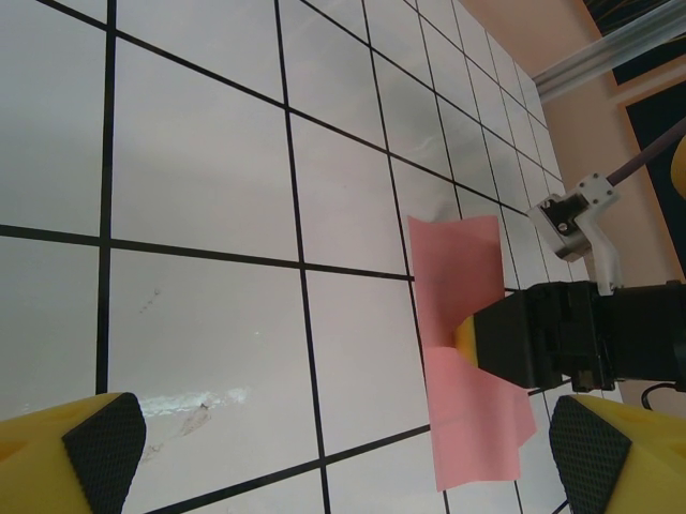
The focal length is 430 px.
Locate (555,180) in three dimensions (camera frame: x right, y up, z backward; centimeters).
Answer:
(34.5, 12.7, -67.7)

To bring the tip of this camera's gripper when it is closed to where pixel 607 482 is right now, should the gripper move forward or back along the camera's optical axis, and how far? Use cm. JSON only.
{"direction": "back", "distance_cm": 1.8}

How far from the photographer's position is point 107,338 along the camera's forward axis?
153 millimetres

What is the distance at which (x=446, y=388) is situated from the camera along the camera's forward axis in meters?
0.30

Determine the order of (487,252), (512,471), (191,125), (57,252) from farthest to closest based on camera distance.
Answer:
(487,252), (512,471), (191,125), (57,252)

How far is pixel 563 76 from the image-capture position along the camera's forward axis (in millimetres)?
774

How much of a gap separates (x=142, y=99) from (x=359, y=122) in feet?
0.53

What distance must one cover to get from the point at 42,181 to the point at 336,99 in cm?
19.9

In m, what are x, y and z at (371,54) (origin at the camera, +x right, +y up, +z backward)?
(0.025, 0.172, -0.353)

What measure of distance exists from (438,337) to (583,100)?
685 millimetres

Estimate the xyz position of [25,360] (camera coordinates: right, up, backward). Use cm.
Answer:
(-10.1, -3.2, -13.5)

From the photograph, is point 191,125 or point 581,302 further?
point 581,302

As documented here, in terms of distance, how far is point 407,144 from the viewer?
35.5 cm

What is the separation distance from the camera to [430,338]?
0.30 metres

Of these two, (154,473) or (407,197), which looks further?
(407,197)

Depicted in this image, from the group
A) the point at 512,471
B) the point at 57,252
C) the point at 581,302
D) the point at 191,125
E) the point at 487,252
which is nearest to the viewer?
the point at 57,252

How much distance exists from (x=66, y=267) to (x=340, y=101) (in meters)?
0.21

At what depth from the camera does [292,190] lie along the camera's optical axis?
242 millimetres

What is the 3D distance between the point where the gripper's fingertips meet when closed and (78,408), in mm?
54

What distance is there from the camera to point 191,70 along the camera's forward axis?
214 mm

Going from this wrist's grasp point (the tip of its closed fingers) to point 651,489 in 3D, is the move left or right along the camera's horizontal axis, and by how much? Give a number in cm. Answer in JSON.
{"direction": "right", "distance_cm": 4.7}

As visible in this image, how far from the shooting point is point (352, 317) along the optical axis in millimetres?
249

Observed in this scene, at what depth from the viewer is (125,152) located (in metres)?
0.18

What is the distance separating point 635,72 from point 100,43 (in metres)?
0.84

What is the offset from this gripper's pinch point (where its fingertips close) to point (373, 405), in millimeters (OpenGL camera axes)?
(17, -49, -149)

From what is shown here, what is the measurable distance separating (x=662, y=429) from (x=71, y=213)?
0.18 meters

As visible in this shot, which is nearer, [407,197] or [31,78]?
[31,78]
